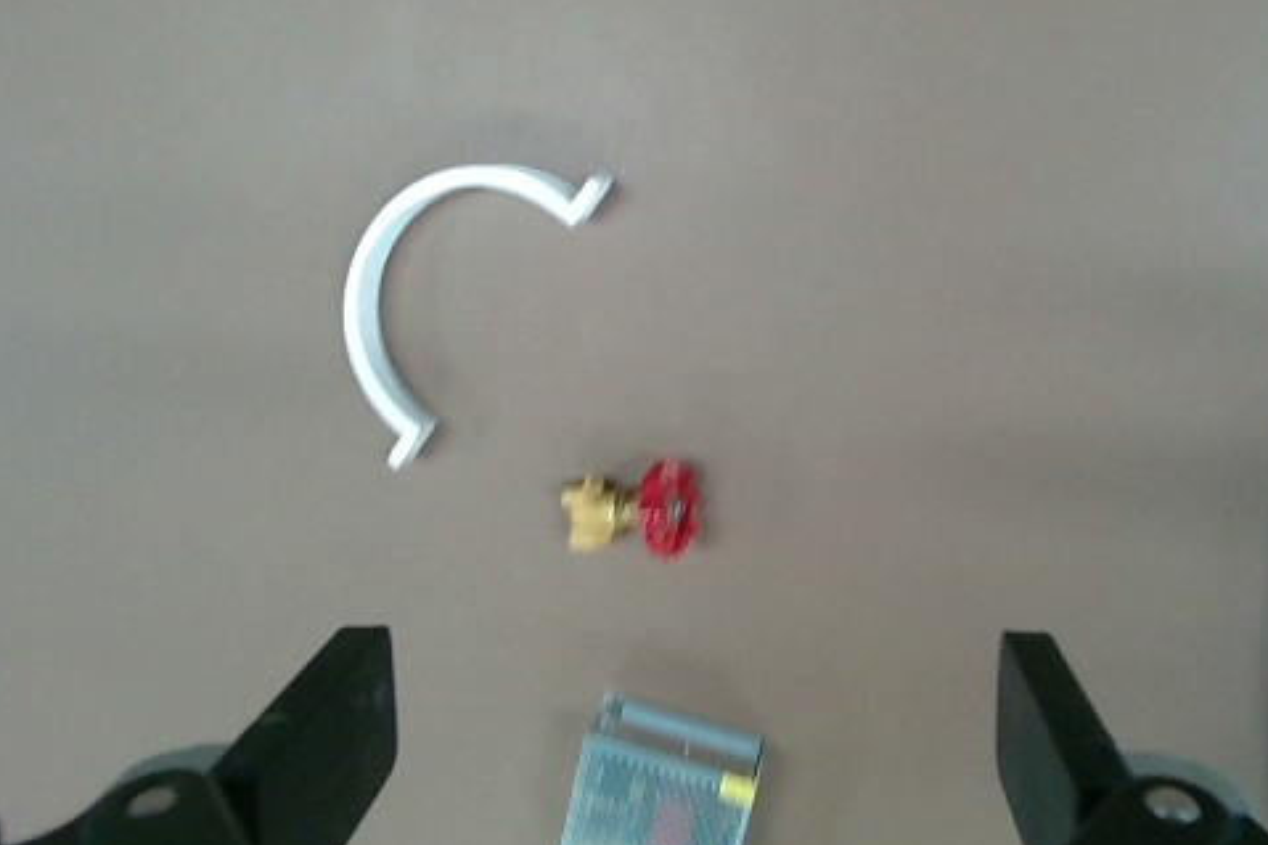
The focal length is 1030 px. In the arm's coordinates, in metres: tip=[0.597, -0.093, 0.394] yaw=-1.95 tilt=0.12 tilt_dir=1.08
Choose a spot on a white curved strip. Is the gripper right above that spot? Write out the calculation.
White curved strip: at (549, 194)
Spot straight below the gripper: (828, 357)
Error right in the image ≈ -0.146 m
Error up in the image ≈ 0.091 m
Image right, in the arm's axes = (cos(yaw), sin(yaw)) = (cos(-1.95), sin(-1.95)) = (-0.370, -0.929)
Image up, in the arm's axes = (-sin(yaw), cos(yaw)) = (0.929, -0.370)
Move = error right · image right + error up · image up = -0.146 · (-0.370, -0.929) + 0.091 · (0.929, -0.370) = (0.139, 0.102) m
New position = tip + move = (0.597, -0.093) + (0.139, 0.102) = (0.736, 0.009) m
Distance to move = √(0.139² + 0.102²) = 0.172 m
Lined up (within 0.02 m)? 0.172 ≥ 0.02, so no
